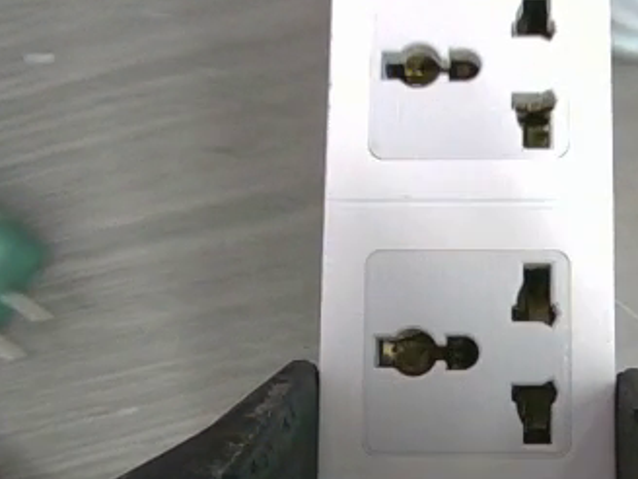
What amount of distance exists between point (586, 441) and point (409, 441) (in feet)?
0.091

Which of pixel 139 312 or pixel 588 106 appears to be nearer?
pixel 588 106

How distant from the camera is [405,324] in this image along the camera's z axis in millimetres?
133

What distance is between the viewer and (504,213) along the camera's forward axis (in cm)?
13.2

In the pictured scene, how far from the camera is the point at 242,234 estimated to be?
259 mm

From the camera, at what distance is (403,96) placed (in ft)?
0.453

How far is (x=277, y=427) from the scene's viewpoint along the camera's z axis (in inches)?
4.65

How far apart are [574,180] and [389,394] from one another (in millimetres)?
45

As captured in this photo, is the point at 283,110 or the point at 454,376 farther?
the point at 283,110

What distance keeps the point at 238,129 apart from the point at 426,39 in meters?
0.130

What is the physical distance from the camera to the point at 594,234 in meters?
0.130

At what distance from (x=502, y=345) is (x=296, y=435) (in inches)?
1.36

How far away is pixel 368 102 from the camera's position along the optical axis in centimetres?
13.9

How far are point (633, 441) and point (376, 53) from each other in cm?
7.4

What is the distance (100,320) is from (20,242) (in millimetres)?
31

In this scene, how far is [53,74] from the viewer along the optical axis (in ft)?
0.891

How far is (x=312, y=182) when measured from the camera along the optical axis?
257mm

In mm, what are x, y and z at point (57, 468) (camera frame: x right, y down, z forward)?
(-75, 68, 261)

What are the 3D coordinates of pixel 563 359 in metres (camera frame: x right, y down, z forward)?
(0.038, 0.019, 0.127)

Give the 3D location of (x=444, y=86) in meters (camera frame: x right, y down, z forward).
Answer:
(0.021, -0.025, 0.137)

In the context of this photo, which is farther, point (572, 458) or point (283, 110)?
point (283, 110)
